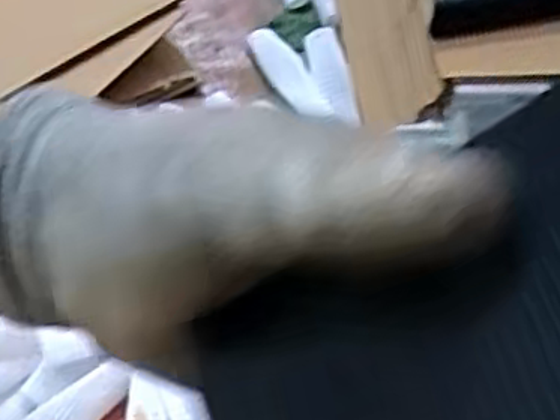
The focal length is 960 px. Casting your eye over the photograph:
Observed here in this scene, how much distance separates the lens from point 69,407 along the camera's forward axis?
1.526ft

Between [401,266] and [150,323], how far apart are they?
0.211 ft

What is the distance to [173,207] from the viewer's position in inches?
7.48

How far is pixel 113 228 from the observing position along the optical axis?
0.664 feet

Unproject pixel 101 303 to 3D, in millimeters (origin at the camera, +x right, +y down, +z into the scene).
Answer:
(-40, 21, 218)

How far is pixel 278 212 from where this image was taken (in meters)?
0.178

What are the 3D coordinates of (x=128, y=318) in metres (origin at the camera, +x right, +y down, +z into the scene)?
(-0.034, 0.024, 0.217)

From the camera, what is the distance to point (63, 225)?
21.2 cm

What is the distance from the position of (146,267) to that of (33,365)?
30.3cm

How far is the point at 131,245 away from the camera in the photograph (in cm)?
20.2

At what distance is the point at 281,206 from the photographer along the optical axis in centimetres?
17.8

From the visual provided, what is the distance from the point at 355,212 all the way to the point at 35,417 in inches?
13.04

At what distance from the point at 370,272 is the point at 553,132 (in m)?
0.042

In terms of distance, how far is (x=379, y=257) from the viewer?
0.583 ft

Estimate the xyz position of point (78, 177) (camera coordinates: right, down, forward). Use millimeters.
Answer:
(-44, -7, 211)

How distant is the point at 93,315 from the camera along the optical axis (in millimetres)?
221

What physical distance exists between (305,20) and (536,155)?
502mm

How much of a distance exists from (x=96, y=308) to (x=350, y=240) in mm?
72
